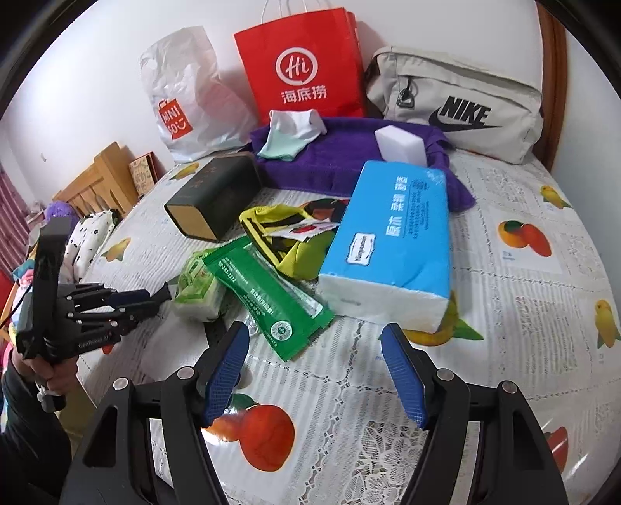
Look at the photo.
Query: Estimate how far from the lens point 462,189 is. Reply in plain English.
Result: Roughly 0.249 m from the viewpoint.
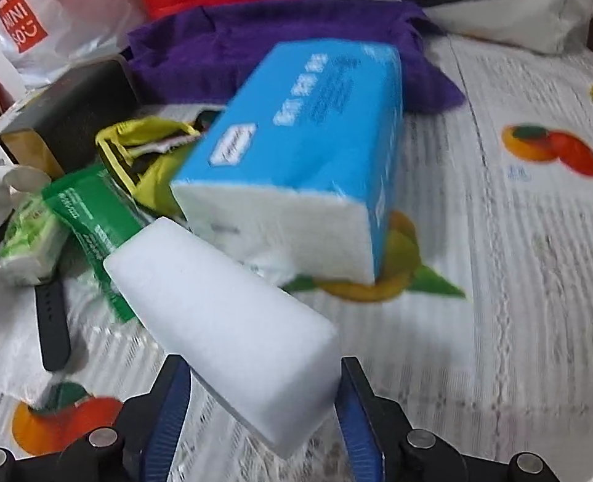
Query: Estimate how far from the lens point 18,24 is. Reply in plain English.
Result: Roughly 0.381 m from the viewpoint.
